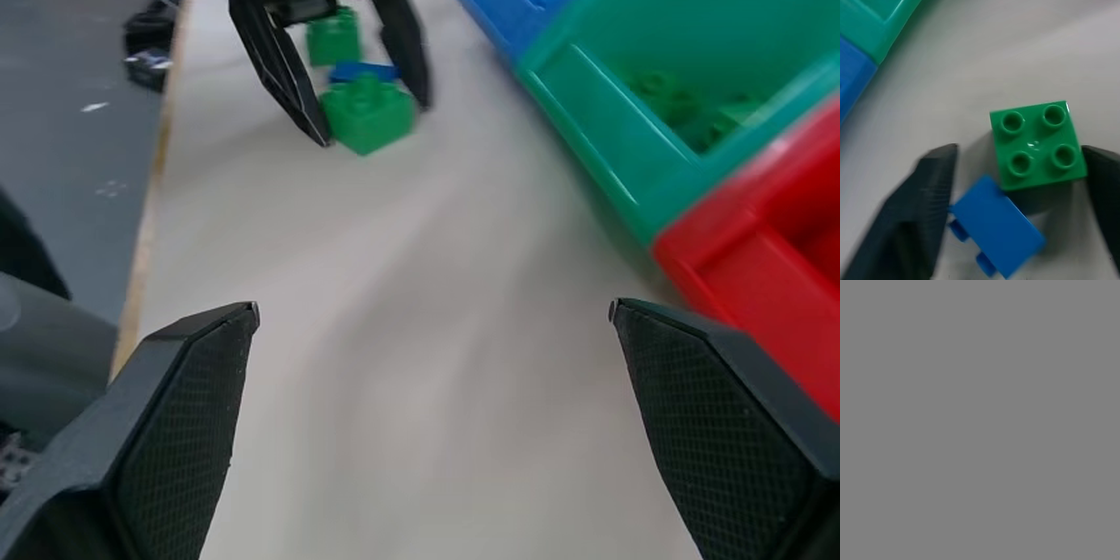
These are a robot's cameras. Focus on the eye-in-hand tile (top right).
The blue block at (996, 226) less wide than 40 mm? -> Yes.
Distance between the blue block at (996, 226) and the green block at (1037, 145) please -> 34 mm.
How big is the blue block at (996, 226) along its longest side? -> 32 mm.
